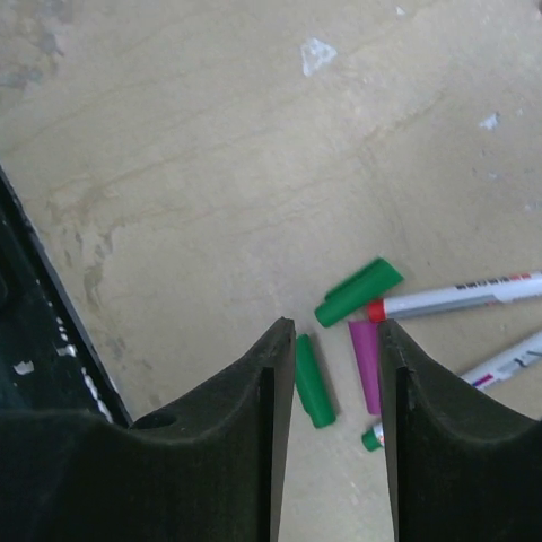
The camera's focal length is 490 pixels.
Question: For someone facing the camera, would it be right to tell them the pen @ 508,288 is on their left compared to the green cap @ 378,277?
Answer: yes

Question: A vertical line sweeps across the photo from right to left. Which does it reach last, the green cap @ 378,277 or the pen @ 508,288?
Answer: the green cap

